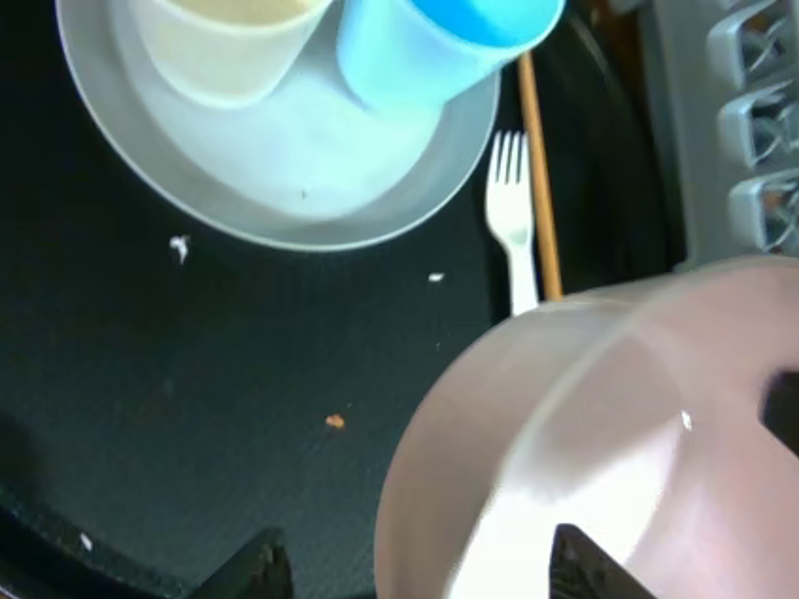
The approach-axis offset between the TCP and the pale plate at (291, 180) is twenty centimetres.
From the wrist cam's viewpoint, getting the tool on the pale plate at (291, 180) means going up.
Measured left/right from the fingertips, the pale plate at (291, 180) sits six centimetres to the left.
